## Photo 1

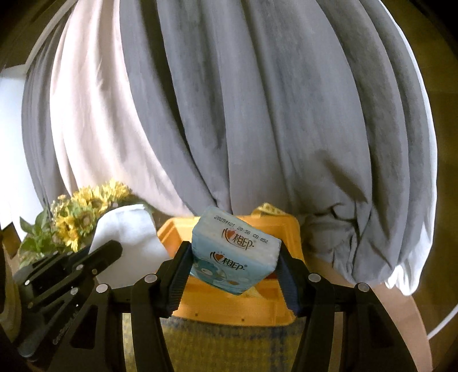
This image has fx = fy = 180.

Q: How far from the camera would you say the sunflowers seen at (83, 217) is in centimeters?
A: 30.7 cm.
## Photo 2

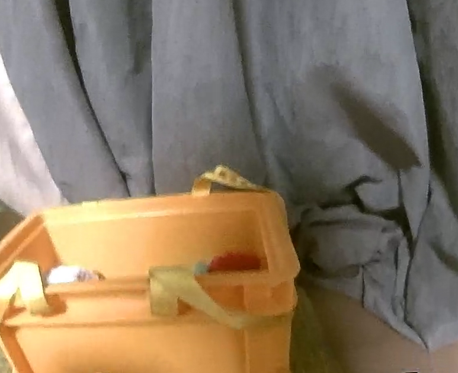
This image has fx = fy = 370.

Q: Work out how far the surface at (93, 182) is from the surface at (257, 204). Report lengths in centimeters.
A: 22.1 cm.
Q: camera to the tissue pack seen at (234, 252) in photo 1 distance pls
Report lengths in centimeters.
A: 8.7 cm.
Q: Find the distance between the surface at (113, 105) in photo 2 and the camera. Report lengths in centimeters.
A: 43.0 cm.
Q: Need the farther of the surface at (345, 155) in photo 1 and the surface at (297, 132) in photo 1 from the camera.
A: The surface at (297, 132) in photo 1.
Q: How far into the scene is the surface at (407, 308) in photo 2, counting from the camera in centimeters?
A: 38.0 cm.
